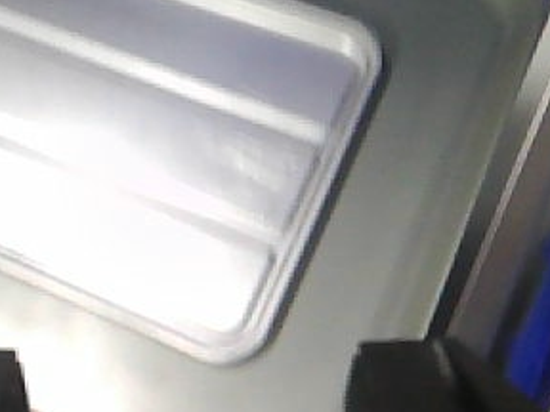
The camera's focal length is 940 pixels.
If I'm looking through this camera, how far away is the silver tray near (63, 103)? 14.3 in
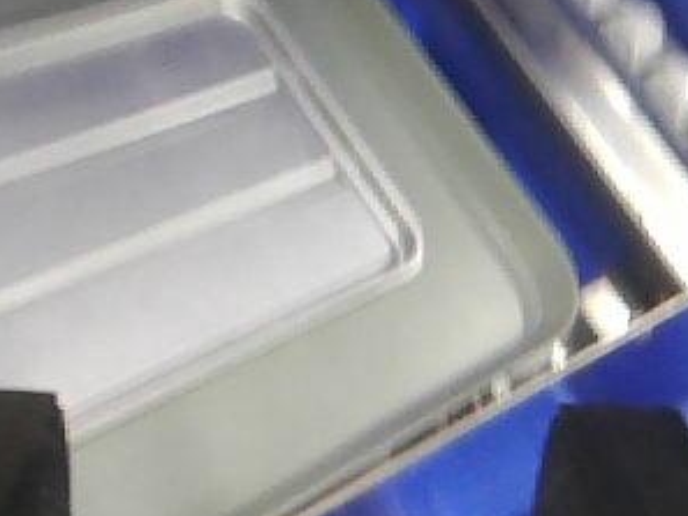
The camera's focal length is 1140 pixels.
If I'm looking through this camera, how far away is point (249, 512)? 14.3 in
